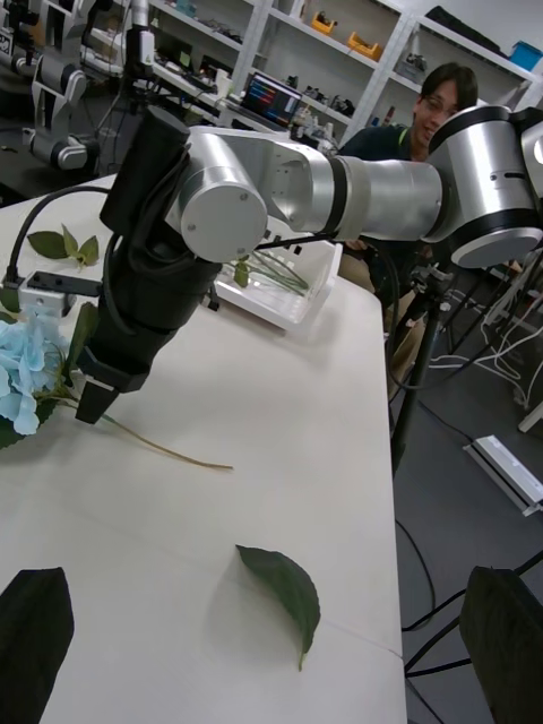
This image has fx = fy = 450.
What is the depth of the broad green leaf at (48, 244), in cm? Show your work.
Real size ~ 4.7 cm
Edges: (31, 244), (63, 244)
Apparent size = 63 - 31 = 32 px
Distance from the camera = focal length * real size / apparent size = 450 * 4.7 / 32 = 66.1 cm
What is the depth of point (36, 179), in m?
2.148
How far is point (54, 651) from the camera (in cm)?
9.1
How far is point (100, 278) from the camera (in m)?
0.694
